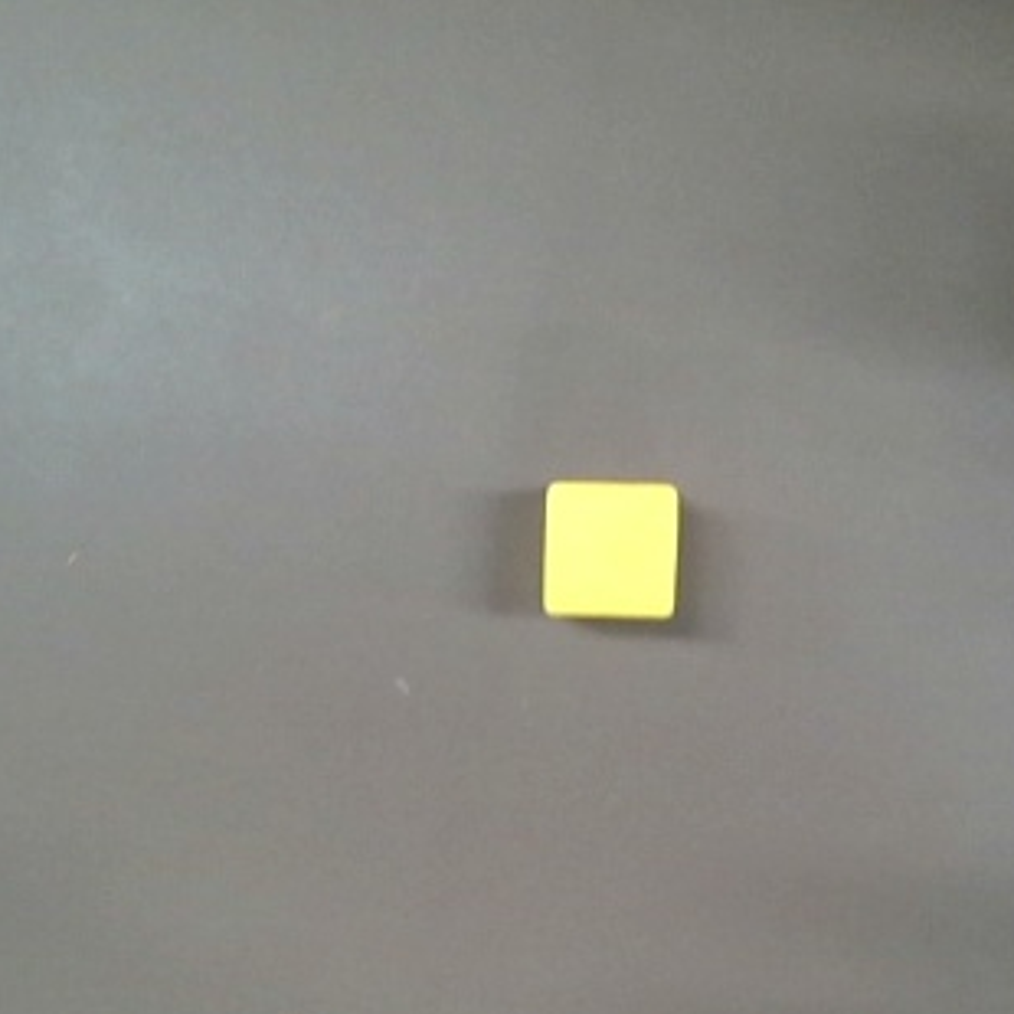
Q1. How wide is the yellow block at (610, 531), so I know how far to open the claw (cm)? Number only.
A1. 4.9

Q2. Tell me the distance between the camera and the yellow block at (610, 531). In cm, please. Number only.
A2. 47.7

